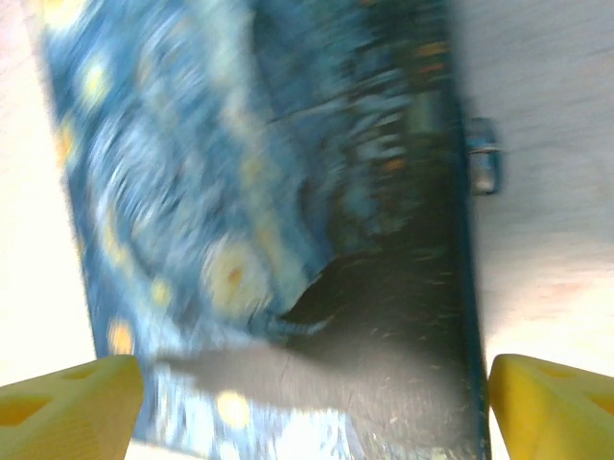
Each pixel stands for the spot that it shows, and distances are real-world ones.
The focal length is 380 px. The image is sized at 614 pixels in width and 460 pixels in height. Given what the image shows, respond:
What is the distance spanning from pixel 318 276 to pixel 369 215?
0.020m

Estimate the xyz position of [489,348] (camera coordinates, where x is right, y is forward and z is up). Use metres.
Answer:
(0.072, 0.148, -0.046)

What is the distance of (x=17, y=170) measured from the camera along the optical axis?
27.1 centimetres

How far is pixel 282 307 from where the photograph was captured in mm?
100

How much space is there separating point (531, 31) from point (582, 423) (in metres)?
0.125

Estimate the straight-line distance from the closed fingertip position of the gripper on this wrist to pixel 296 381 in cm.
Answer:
0.9

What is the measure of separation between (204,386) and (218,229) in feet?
0.161

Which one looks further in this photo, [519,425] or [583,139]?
[583,139]

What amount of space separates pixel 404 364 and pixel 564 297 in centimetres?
8.5

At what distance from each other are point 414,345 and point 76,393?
0.071 metres

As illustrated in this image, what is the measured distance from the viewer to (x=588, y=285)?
13.1 cm

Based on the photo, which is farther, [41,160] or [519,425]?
[41,160]

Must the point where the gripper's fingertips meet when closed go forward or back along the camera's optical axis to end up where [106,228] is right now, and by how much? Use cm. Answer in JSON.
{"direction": "forward", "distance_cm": 3.3}

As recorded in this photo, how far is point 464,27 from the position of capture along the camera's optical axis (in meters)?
0.137

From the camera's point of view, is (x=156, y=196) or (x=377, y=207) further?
(x=156, y=196)

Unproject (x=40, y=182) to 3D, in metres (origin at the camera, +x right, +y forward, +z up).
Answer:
(-0.188, 0.261, 0.036)

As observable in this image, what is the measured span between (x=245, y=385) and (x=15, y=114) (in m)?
0.275

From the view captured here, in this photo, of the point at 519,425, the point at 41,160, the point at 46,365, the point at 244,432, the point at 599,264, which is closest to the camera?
the point at 519,425

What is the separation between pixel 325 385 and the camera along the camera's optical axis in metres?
0.095

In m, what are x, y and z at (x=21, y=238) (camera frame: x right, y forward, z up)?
(-0.216, 0.280, -0.003)

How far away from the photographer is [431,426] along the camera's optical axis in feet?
0.282

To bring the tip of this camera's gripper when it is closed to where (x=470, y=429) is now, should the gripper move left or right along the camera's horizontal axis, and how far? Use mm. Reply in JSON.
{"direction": "right", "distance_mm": 35}

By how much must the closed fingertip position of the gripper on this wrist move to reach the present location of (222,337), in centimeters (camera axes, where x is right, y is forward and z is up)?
(-2.7, 1.7, 0.4)

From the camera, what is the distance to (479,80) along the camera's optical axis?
137mm

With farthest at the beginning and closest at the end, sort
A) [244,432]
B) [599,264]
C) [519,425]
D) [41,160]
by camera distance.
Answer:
[41,160] > [599,264] > [244,432] > [519,425]

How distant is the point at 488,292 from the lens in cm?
14.6

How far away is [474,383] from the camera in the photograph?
0.085m
